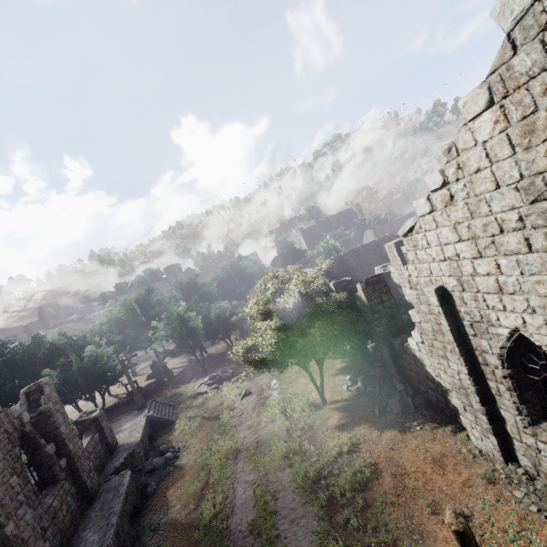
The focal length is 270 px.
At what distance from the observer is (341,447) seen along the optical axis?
12.1 m

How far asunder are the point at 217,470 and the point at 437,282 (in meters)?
14.1

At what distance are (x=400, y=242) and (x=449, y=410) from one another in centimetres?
1085

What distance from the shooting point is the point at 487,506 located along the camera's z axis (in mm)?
7559

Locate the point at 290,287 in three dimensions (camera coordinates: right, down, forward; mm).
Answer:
(947, 801, 15539)

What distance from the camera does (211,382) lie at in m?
27.2

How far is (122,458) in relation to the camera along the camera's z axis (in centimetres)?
1659

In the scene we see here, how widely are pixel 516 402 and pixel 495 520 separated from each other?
3088 millimetres

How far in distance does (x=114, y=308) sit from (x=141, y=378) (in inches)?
474

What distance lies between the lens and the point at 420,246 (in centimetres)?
848

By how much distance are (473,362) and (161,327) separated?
97.8 ft

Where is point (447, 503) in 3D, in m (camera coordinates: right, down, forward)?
(5.14, 6.81, 8.09)

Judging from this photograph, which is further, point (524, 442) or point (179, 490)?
point (179, 490)

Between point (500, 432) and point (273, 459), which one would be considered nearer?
point (500, 432)

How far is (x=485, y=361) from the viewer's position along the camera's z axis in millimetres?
7914

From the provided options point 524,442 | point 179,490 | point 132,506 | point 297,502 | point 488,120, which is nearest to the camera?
point 488,120

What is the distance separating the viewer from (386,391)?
45.8 feet

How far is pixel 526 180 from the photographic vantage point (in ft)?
16.2

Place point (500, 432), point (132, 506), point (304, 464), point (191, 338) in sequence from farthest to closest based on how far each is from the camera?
point (191, 338) → point (132, 506) → point (304, 464) → point (500, 432)

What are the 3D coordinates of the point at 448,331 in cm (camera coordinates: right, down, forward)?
(535, 177, 838)

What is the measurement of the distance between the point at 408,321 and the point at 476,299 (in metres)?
11.0

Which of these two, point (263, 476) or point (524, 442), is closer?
point (524, 442)

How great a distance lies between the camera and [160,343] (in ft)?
99.7
